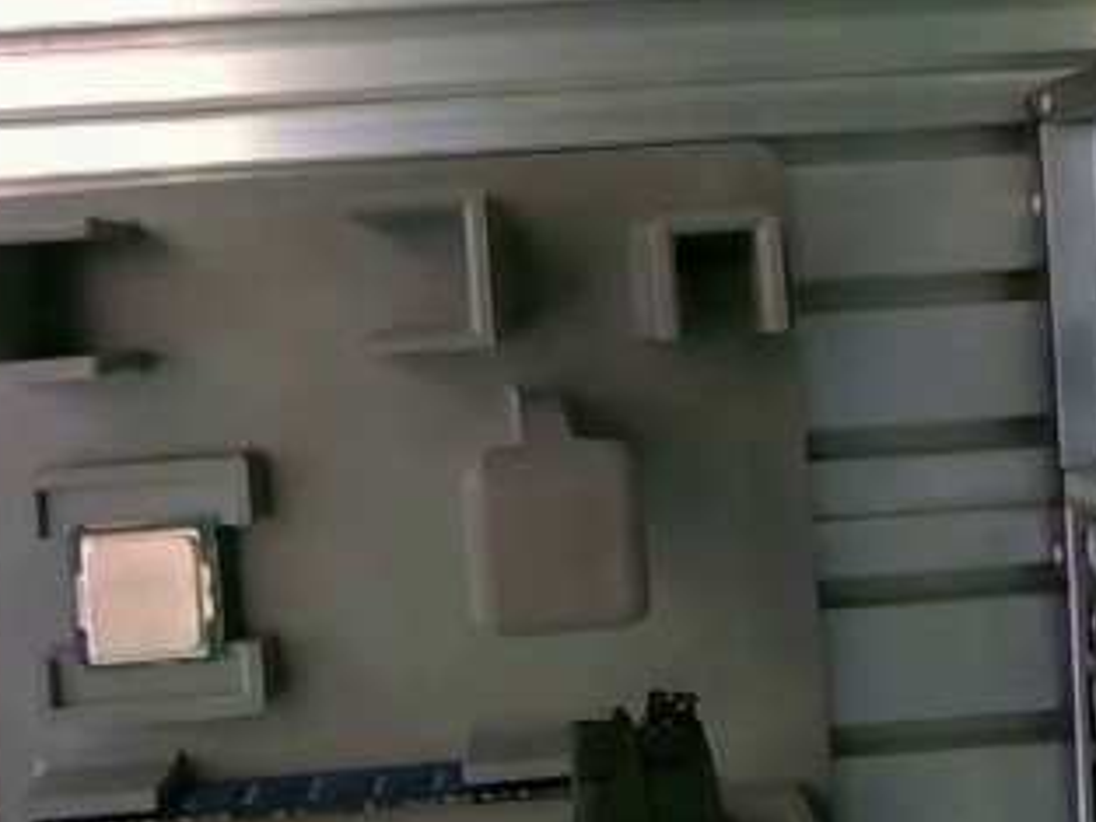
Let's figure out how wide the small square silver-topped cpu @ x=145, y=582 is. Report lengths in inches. 1.3
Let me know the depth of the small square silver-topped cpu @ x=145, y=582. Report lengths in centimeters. 34.6
